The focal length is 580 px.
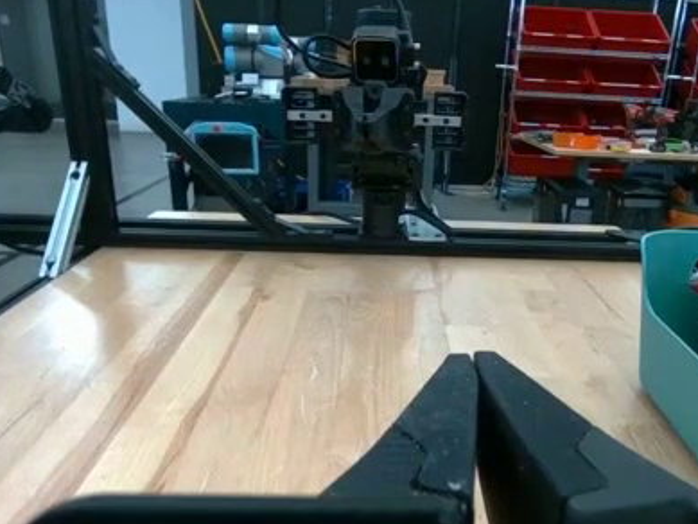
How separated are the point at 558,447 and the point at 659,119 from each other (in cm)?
346.3

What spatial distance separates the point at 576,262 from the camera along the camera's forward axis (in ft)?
2.34

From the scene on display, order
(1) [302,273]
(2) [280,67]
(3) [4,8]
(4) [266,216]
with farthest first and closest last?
(3) [4,8] → (2) [280,67] → (4) [266,216] → (1) [302,273]

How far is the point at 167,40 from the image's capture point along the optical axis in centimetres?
439.3

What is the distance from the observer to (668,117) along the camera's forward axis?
2989 millimetres

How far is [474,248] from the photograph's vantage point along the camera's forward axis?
2.409ft

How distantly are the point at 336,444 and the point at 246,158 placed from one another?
2.40 m

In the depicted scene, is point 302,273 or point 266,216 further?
point 266,216

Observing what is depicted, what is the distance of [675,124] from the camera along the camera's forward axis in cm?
305.2

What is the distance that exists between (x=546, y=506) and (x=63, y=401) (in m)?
0.43

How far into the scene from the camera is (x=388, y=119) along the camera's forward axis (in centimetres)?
53.6

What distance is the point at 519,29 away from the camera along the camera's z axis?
3326 millimetres

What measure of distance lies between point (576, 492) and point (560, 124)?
3763mm

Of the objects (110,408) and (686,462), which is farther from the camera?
(110,408)

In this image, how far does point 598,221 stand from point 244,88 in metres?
1.82

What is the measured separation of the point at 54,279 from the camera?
64.8 cm

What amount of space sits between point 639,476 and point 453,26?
12.497 ft

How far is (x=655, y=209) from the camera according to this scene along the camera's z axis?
2.78 meters

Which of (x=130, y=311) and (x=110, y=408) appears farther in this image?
(x=130, y=311)

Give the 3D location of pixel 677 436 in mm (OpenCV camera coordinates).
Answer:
(226, 120, 373)

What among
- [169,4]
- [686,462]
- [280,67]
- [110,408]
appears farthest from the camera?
[169,4]

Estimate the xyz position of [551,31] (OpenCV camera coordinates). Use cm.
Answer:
(119.1, -135.2, 330.9)

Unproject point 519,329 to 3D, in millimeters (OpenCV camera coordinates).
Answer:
(162, 64, 535)
